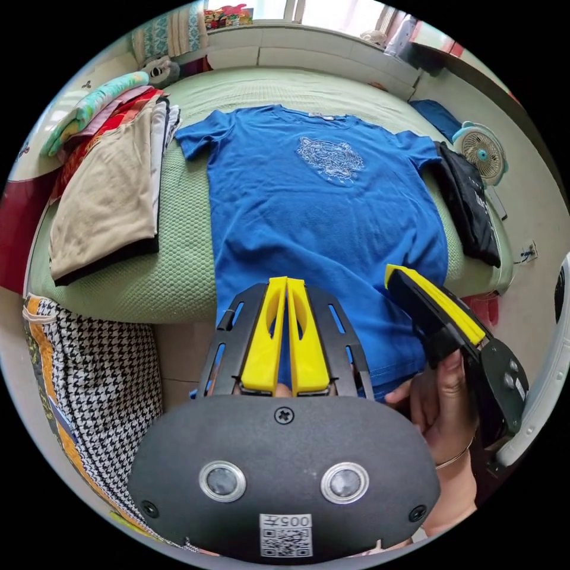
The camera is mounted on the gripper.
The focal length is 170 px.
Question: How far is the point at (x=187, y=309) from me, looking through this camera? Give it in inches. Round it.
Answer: 9 inches.

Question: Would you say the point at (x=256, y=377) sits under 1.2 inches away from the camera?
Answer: No.

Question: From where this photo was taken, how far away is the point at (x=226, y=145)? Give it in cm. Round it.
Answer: 24 centimeters.

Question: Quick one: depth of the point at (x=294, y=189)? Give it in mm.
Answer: 239 millimeters.

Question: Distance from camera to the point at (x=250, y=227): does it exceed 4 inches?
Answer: Yes.

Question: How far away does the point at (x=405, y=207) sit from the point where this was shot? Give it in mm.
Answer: 253 millimeters.

